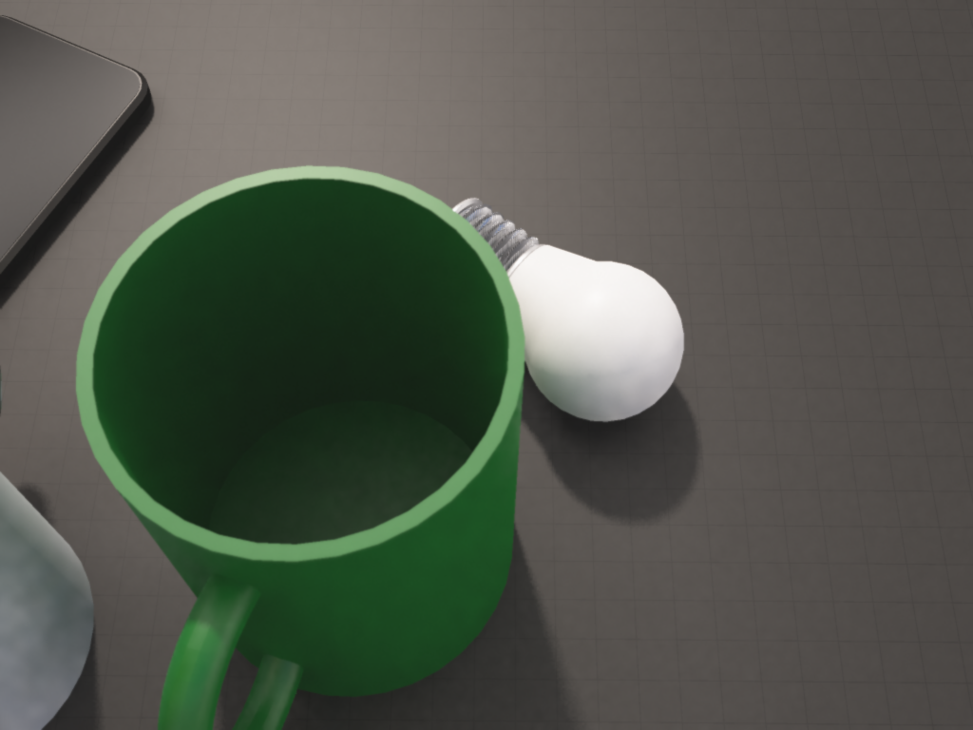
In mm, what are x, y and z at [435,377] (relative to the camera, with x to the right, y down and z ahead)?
(-13, 3, 302)

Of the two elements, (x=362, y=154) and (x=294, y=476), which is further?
(x=362, y=154)

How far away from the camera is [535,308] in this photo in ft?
1.01

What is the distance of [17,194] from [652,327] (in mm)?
196

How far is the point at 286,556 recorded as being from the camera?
0.661ft

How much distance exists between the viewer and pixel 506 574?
0.996ft

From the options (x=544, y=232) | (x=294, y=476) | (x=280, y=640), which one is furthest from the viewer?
(x=544, y=232)

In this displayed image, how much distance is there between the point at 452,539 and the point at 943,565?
0.15 metres

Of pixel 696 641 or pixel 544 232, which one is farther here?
pixel 544 232

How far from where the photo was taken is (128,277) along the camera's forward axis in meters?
0.23

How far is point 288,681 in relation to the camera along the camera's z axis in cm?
26.9

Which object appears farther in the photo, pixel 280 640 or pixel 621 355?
pixel 621 355

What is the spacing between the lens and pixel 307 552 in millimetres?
202

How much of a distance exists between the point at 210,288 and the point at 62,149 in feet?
0.45

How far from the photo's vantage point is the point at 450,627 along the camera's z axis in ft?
0.90

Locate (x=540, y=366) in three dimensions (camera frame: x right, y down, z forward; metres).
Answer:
(0.014, 0.000, 0.308)

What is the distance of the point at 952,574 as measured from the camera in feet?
1.02

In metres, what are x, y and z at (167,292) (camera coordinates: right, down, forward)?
(-0.066, -0.015, 0.245)

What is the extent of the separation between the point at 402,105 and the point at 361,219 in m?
0.14

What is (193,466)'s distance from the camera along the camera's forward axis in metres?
0.29

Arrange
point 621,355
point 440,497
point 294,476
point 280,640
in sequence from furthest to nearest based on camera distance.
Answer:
point 294,476 > point 621,355 > point 280,640 > point 440,497

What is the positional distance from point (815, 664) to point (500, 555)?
90mm

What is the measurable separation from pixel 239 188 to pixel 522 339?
66 mm
